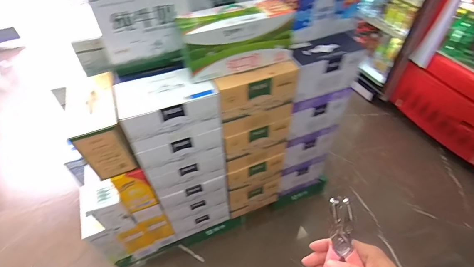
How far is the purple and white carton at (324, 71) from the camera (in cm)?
99.4
